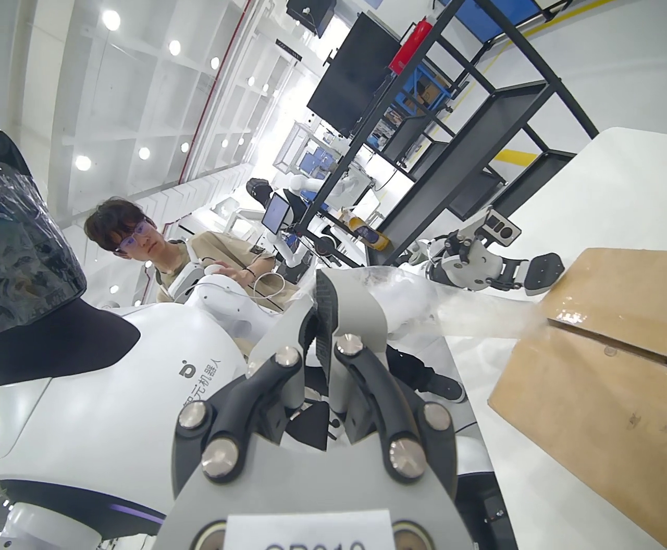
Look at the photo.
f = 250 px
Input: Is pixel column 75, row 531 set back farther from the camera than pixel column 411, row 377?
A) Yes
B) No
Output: B) No
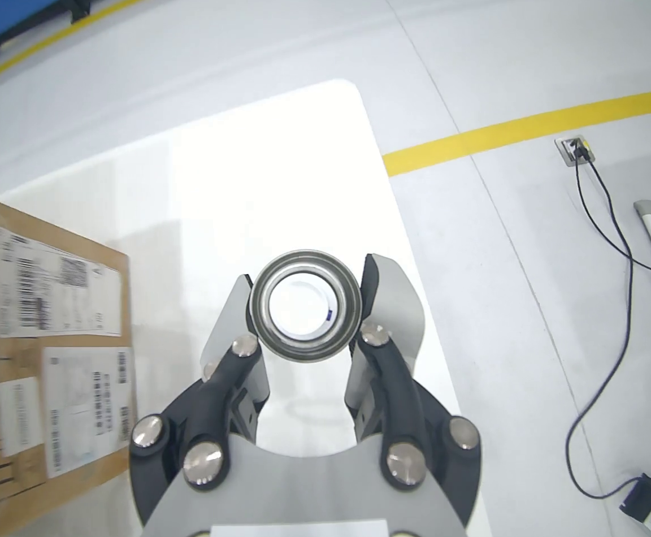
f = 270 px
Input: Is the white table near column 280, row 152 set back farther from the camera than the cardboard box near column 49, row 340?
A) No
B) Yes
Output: B) Yes
